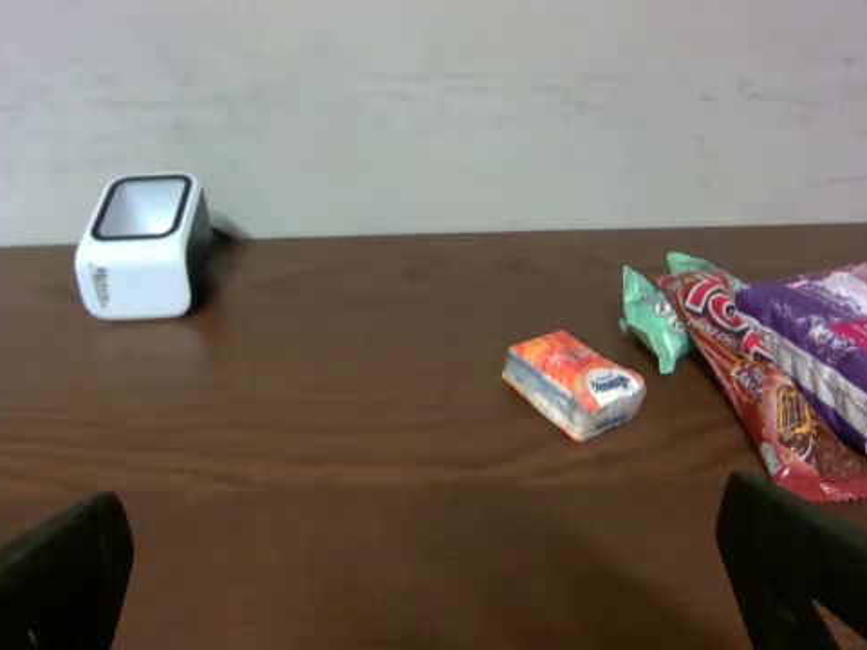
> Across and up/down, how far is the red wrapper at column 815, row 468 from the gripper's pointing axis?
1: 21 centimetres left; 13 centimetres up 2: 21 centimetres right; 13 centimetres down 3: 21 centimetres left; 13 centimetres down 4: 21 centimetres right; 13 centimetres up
2
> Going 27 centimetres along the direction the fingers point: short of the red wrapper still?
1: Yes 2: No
2
